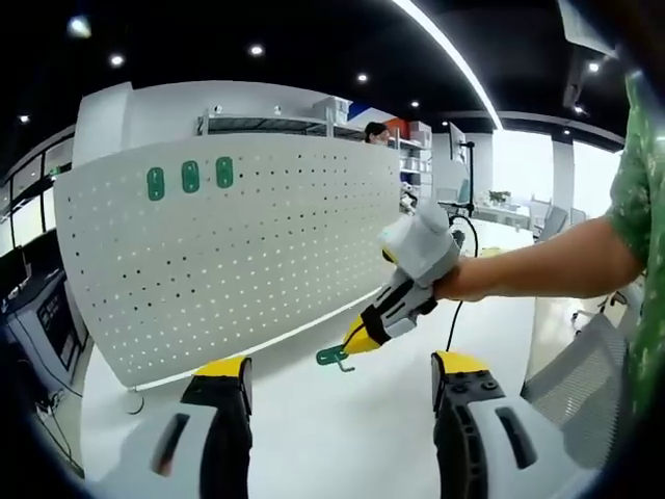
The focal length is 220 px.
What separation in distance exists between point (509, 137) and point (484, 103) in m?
2.296

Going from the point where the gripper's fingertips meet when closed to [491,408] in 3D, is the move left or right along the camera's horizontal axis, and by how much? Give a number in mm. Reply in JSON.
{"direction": "right", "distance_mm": 59}

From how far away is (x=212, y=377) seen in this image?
0.079 m

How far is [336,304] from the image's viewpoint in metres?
0.485

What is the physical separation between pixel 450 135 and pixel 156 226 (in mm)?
2083

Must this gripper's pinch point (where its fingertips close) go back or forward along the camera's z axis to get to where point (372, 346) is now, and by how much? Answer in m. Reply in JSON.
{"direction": "forward", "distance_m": 0.119}

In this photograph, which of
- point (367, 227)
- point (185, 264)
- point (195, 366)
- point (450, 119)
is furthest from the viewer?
point (450, 119)

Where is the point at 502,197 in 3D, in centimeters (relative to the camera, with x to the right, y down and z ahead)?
(284.0, -99.5, 291.8)

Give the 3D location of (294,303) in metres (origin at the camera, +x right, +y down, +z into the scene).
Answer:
(-0.083, 0.092, 0.408)

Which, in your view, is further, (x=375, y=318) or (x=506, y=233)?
(x=506, y=233)

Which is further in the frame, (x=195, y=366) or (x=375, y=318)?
(x=195, y=366)

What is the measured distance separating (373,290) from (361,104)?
13.218ft

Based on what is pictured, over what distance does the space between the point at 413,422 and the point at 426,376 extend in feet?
0.300

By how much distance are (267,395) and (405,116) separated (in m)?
5.402

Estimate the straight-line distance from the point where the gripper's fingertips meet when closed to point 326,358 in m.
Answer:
0.156

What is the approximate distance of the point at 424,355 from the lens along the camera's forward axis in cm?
34.5

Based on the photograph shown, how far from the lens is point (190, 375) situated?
28.1cm

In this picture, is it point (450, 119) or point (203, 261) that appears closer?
point (203, 261)

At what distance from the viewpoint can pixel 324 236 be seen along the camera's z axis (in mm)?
418

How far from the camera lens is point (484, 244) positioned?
940 millimetres

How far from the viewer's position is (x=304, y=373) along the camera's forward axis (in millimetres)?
322

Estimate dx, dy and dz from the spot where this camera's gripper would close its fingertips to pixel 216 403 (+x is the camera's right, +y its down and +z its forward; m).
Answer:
(-0.044, 0.007, -0.064)

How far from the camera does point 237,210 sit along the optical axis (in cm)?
29.7

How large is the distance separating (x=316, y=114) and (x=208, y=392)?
10.928ft

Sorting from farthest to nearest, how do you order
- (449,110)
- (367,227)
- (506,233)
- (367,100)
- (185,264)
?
(449,110) → (367,100) → (506,233) → (367,227) → (185,264)

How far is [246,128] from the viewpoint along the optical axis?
2.177 metres

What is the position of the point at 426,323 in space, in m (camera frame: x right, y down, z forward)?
(0.191, 0.149, 0.430)
